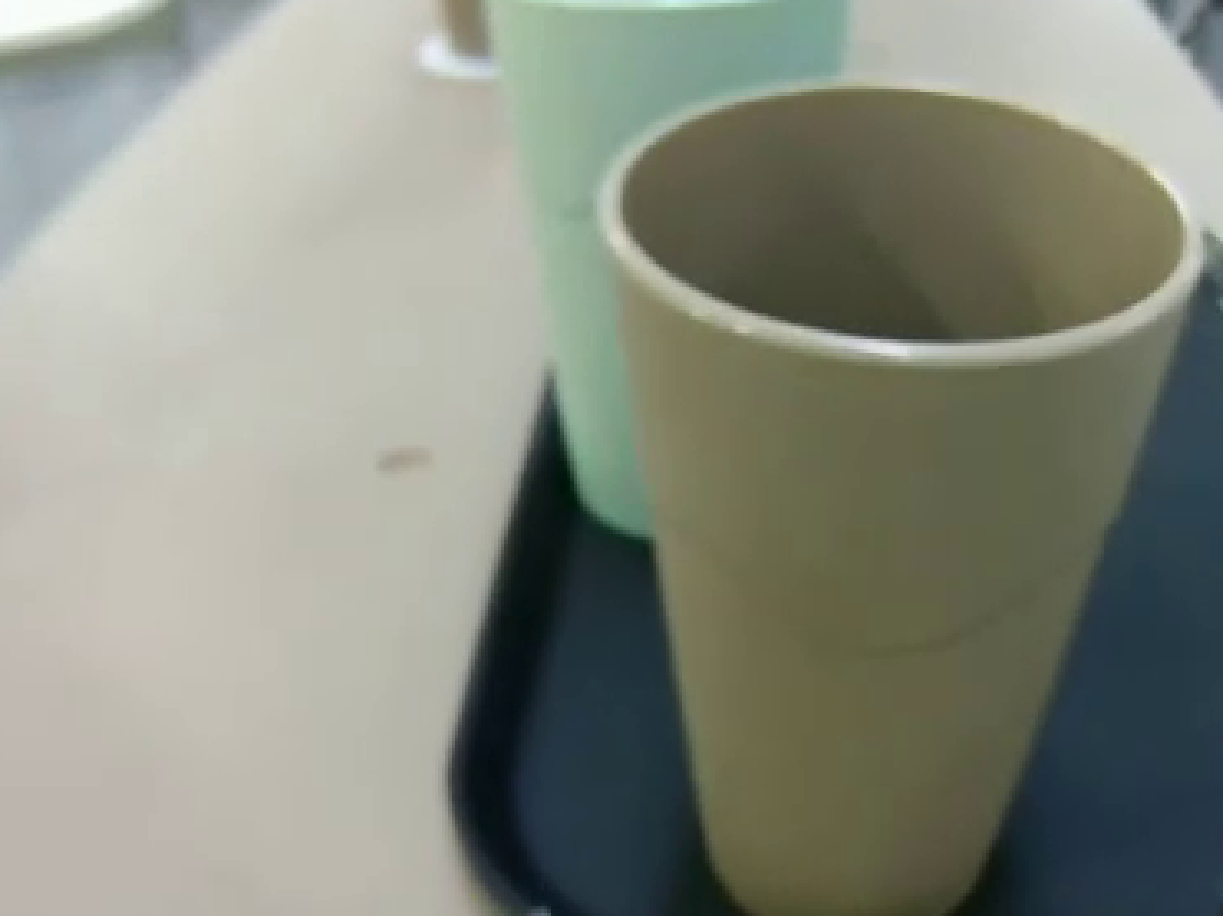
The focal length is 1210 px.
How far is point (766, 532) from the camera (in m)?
0.160
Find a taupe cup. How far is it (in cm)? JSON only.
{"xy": [901, 301], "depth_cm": 21.8}
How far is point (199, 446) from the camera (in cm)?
37.0
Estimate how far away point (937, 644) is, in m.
0.173
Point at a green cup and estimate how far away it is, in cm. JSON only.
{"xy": [637, 14], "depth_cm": 22.7}
